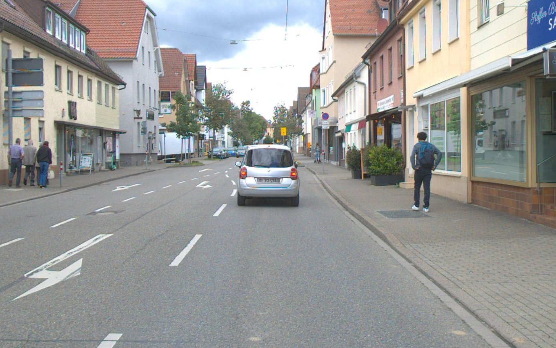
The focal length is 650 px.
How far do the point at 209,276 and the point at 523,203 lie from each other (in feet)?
24.8

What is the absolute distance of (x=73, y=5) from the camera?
177 ft

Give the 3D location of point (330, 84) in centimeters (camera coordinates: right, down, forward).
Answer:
(458, -734, 5586)

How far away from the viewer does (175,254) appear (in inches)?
366

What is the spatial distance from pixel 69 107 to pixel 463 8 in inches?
937

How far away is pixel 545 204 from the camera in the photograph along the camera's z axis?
1208 centimetres

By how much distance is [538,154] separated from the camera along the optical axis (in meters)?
14.0

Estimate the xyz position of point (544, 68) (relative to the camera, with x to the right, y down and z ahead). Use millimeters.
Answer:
(4694, -1760, 11320)

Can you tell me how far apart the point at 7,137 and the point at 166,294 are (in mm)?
21362

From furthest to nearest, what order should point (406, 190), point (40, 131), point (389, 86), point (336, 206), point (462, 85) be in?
point (40, 131), point (389, 86), point (406, 190), point (336, 206), point (462, 85)

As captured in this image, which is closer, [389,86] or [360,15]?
[389,86]

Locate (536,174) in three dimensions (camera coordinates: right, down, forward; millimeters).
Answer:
(4810, 5, 12071)

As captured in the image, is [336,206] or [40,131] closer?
[336,206]

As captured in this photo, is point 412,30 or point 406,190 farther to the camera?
point 412,30

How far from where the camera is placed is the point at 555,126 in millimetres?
12056

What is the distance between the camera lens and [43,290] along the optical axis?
6.91 meters

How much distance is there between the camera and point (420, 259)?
906cm

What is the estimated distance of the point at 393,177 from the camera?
2389 cm

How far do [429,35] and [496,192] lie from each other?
6939 mm

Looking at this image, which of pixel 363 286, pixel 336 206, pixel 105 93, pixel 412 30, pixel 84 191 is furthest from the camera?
pixel 105 93

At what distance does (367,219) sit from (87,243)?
582 centimetres

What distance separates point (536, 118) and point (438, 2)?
7654 mm

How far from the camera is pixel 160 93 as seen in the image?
2420 inches
